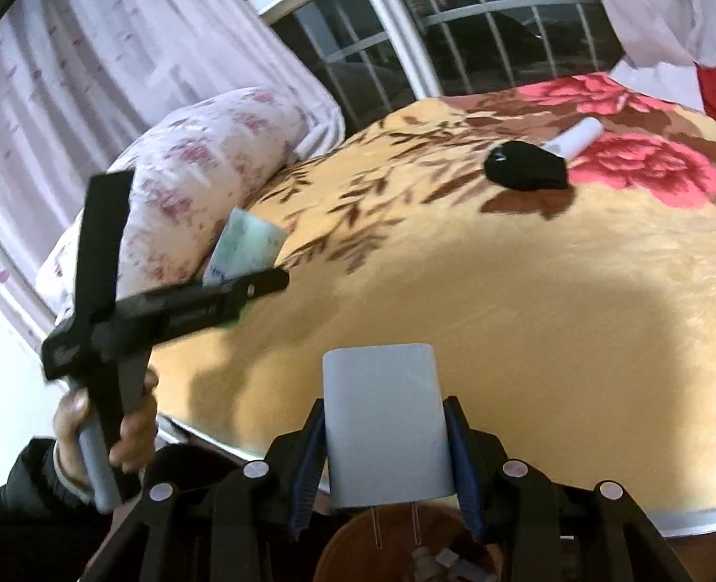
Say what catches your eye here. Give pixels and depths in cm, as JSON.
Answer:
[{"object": "brown bin", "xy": [342, 572], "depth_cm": 32.5}, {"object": "white block", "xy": [384, 422], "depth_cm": 9.6}]

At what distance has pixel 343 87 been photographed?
0.787 m

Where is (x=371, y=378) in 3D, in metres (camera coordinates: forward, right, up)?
(0.104, 0.004, -0.028)

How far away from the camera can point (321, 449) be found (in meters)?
0.098

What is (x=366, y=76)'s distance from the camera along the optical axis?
29.33 inches

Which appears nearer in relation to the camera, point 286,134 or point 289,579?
point 289,579

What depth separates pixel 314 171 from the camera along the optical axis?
65.0 cm

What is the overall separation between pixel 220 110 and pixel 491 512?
2.538 ft

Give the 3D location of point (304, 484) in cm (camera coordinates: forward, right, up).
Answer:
(7.6, -1.5, -5.0)

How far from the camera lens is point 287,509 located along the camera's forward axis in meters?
0.064

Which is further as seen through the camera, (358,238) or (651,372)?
(358,238)

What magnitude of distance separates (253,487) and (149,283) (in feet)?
1.455

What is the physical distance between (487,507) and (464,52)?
2.831 feet

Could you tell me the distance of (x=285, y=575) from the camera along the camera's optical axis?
348 mm

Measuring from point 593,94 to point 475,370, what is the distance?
590 mm

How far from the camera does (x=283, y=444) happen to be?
8.8 cm

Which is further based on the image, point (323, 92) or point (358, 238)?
point (323, 92)

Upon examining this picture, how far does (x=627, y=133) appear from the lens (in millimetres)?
293
